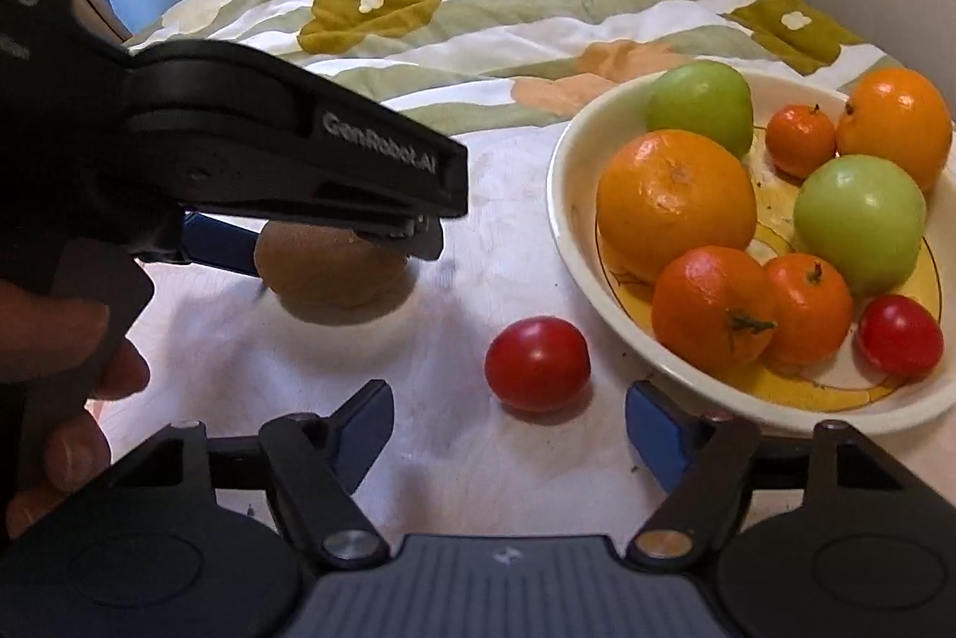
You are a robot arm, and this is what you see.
Direction check: does moving the brown kiwi to the cream plate at (954, 281) mean going left or right in the image?
[A] right [B] left
A
Is the glossy red tomato at (539, 361) narrower than a width of 6 cm?
[A] Yes [B] No
A
To put the glossy red tomato at (539, 361) where the cream plate at (954, 281) is, should it go right or left in the photo?
[A] right [B] left
A
To reach the glossy red tomato at (539, 361), which way would the big green apple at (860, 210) need to slide across the image, right or left?
[A] right [B] left
B
